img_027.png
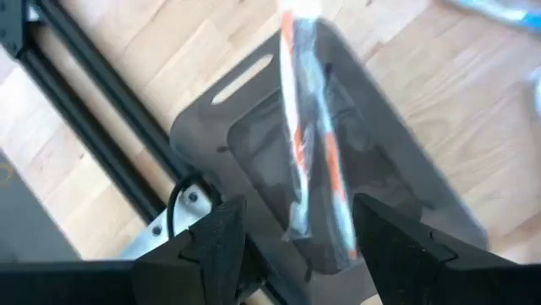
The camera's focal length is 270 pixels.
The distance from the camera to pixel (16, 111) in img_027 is 320 mm.
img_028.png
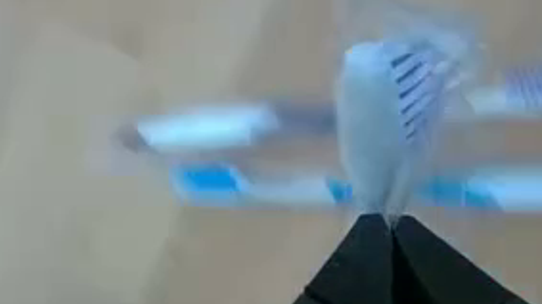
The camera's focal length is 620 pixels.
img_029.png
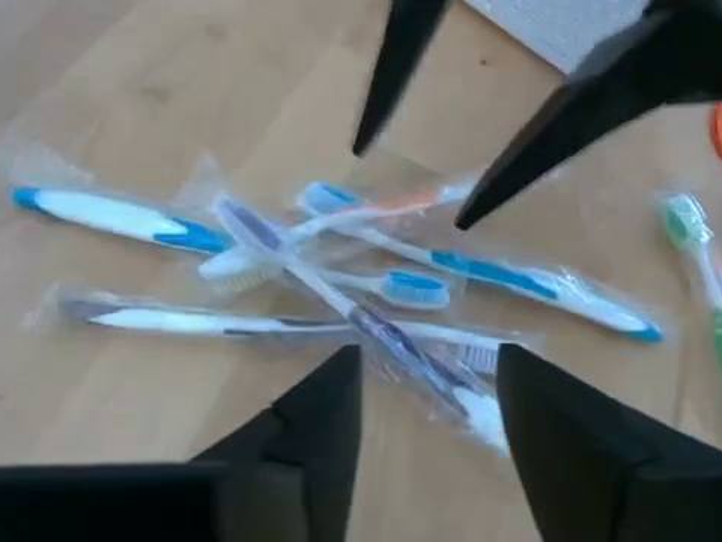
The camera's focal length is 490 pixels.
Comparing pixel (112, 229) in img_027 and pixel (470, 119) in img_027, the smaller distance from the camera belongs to pixel (470, 119) in img_027.
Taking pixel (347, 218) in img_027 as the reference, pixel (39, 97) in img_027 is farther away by 62 mm.
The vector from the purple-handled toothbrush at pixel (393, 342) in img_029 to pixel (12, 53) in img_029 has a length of 220 mm.
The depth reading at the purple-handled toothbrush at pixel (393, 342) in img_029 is 206 mm.
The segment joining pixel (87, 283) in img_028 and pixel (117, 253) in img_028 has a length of 20 mm.
